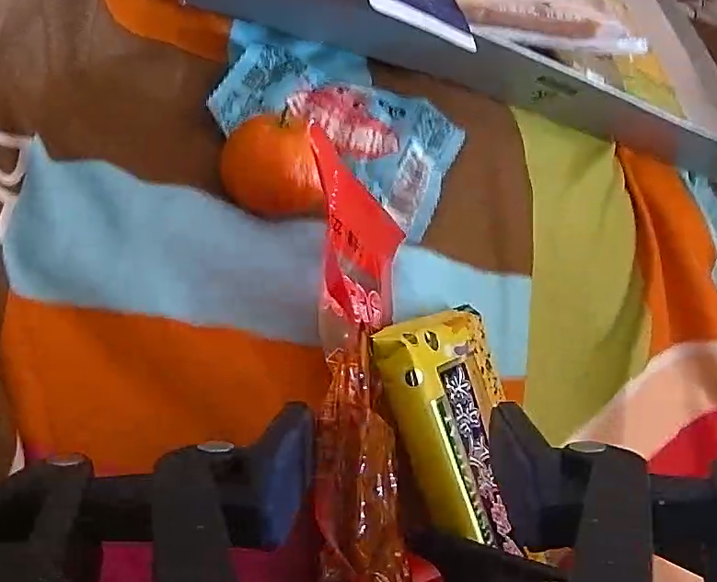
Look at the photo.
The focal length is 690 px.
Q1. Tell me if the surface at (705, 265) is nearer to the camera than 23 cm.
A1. no

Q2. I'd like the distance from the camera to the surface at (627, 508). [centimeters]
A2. I'd estimate 8.2 cm.

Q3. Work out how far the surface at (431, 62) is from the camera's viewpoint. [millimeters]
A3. About 274 mm from the camera.

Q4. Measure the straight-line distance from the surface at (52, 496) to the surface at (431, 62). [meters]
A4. Around 0.236 m.

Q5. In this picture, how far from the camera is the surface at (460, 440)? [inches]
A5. I'd estimate 7.1 in.

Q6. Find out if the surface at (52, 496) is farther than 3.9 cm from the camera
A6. yes

